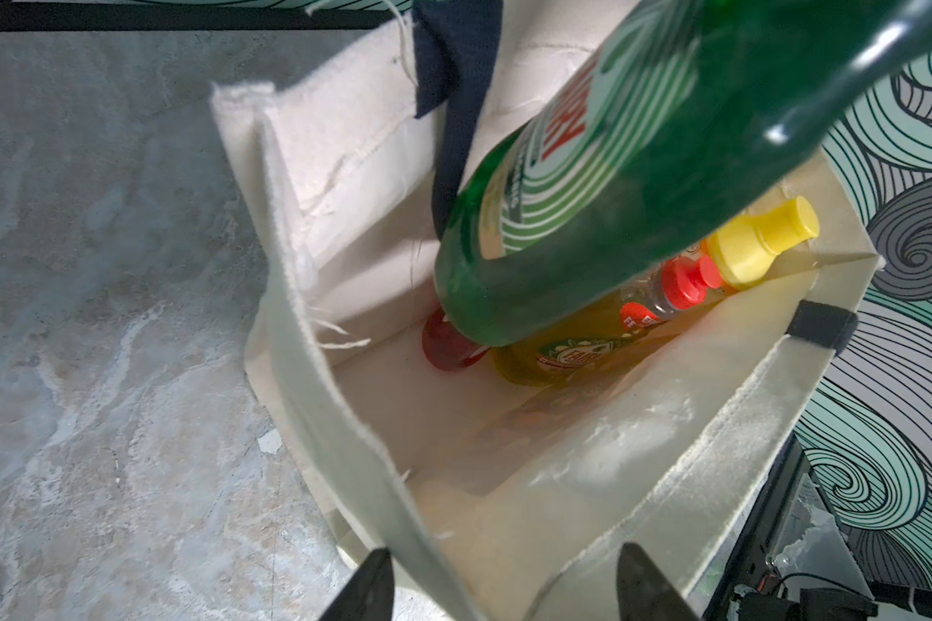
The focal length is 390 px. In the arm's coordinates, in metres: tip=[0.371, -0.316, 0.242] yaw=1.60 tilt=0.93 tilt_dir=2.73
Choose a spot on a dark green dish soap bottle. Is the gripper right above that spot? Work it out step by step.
Dark green dish soap bottle: pixel (618, 182)
Going straight down, the gripper lands at: (349, 513)
Gap right in the picture ≈ 0.012 m
Gap up in the picture ≈ 0.084 m
Picture right, in the arm's axes = (cos(yaw), sin(yaw)) = (cos(1.60), sin(1.60)) = (-0.029, 1.000)
Picture up, in the arm's axes = (-sin(yaw), cos(yaw)) = (-1.000, -0.029)
Move = gap right × picture right + gap up × picture up = 0.012 × (-0.029, 1.000) + 0.084 × (-1.000, -0.029) = (-0.084, 0.010) m
Target = tip + move = (0.371, -0.316) + (-0.084, 0.010) = (0.287, -0.306) m
Length of the move = √((-0.084)² + 0.010²) = 0.085 m
Lined up (within 0.02 m)? 0.085 ≥ 0.02, so no
